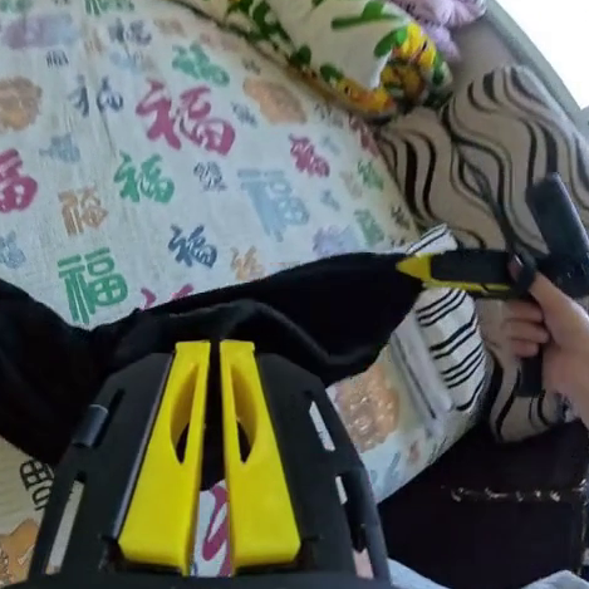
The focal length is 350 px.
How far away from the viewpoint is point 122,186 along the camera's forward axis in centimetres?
56.9

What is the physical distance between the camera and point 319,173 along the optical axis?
92.5 cm

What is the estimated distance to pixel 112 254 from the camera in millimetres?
519

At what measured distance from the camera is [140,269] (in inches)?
21.19

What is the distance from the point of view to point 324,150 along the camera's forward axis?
3.245ft

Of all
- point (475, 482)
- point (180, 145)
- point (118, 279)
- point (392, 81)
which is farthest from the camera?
point (392, 81)

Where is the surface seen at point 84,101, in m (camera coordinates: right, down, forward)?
(-0.405, -0.418, 0.584)

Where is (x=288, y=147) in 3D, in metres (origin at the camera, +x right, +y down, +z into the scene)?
(-0.004, -0.382, 0.889)

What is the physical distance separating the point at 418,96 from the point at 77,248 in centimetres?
129.6

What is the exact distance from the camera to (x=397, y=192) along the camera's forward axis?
1165mm

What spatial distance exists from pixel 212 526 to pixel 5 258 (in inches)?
21.19

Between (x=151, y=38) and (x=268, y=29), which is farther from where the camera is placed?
(x=268, y=29)

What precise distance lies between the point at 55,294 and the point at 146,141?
0.369m

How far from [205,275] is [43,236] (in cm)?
28.5

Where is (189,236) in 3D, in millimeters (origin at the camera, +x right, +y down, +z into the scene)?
(-186, -107, 613)

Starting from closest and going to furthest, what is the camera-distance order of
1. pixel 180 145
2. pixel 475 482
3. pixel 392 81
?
pixel 180 145
pixel 475 482
pixel 392 81

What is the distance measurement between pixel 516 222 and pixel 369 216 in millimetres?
467

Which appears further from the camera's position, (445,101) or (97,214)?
(445,101)

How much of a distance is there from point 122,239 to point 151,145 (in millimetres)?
233

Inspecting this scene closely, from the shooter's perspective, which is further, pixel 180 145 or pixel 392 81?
pixel 392 81

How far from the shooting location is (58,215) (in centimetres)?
48.6

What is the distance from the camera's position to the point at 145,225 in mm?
570

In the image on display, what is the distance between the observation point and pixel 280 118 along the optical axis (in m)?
0.922
